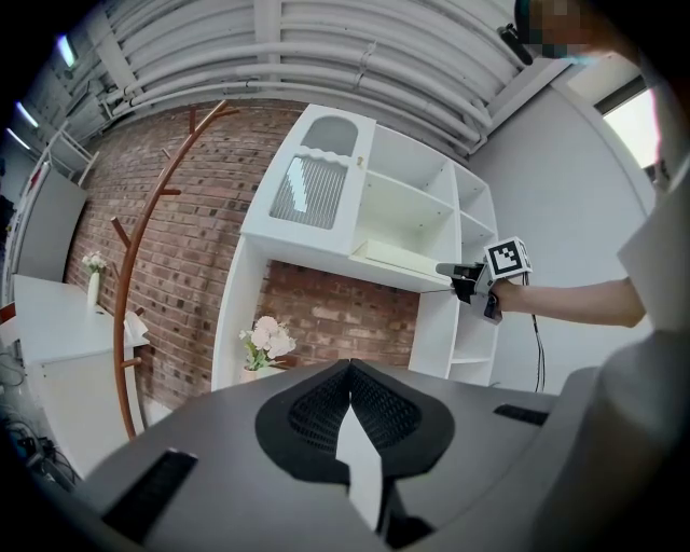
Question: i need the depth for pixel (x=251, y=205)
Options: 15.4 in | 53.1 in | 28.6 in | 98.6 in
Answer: 15.4 in

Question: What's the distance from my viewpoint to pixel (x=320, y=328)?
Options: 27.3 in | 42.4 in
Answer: 27.3 in

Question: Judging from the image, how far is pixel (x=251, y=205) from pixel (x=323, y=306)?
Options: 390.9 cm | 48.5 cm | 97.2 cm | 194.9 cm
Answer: 48.5 cm

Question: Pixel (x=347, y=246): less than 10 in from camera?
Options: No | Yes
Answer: No

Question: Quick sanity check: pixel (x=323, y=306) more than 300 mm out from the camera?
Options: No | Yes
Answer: Yes

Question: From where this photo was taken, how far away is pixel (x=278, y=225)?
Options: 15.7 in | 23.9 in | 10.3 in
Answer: 15.7 in

